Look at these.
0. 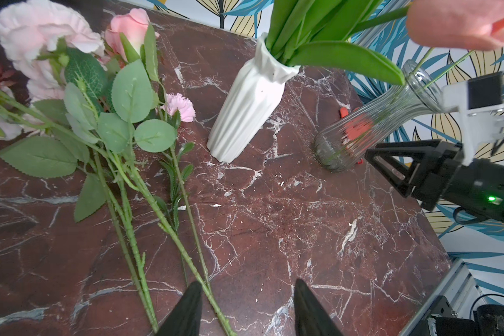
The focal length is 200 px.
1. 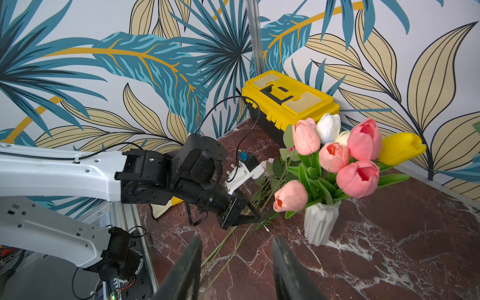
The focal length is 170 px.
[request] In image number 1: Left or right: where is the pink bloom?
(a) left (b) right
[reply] (b) right
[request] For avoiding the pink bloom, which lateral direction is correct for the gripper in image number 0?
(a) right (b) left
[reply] (a) right
